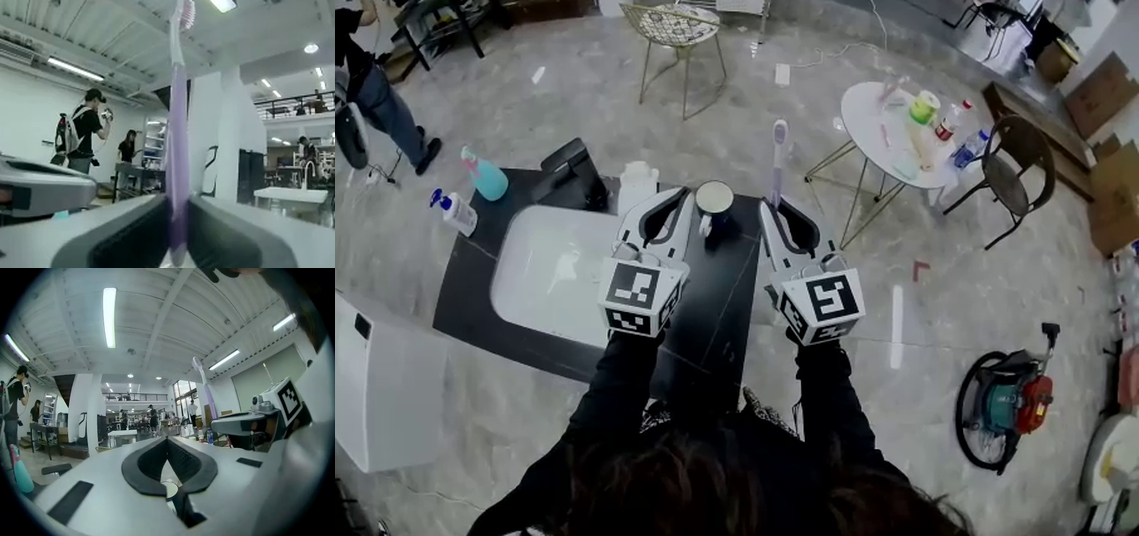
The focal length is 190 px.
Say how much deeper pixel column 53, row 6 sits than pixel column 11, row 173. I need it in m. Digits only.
1.95
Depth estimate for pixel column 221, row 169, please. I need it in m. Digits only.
2.54
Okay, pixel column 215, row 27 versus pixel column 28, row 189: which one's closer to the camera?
pixel column 28, row 189
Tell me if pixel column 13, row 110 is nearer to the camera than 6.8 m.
Yes
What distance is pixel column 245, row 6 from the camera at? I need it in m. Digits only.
1.81
